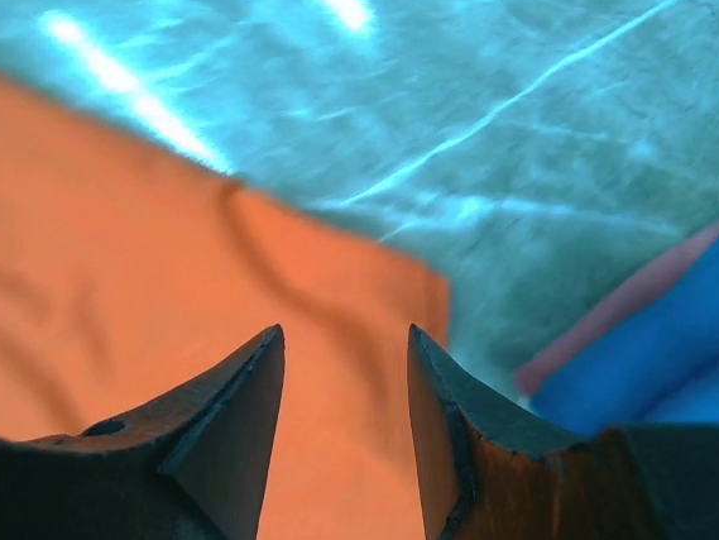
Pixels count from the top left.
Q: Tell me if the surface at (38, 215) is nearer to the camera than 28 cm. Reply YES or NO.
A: YES
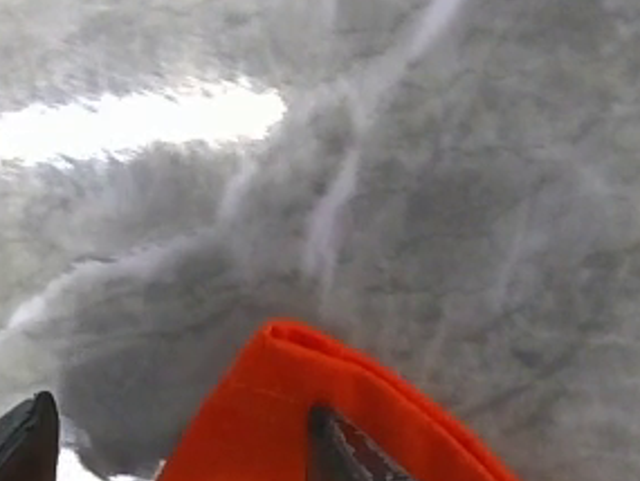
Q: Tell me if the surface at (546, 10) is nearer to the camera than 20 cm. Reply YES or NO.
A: YES
